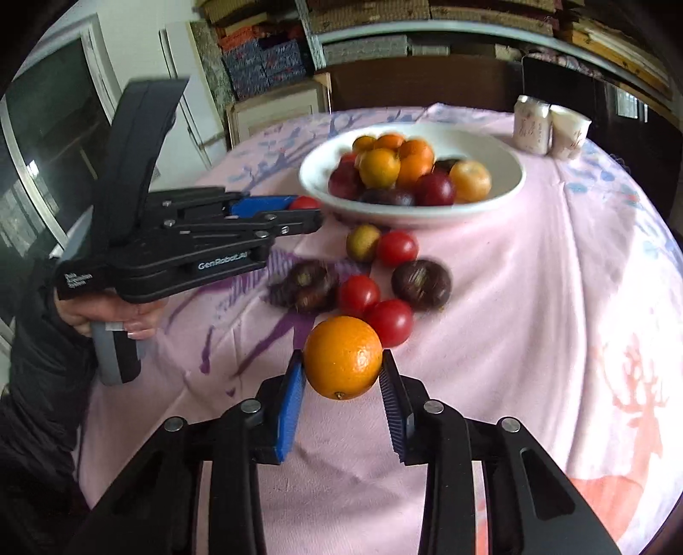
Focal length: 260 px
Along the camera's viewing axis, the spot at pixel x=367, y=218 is 21.3 cm out.
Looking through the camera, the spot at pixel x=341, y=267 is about 21.3 cm away.
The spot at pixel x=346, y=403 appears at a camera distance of 14.3 cm.
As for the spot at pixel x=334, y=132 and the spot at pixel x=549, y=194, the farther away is the spot at pixel x=334, y=132.
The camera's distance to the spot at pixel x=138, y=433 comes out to 14.3 cm.
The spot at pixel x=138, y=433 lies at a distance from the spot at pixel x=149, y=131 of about 21.6 cm.
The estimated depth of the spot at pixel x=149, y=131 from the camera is 7.0 cm.
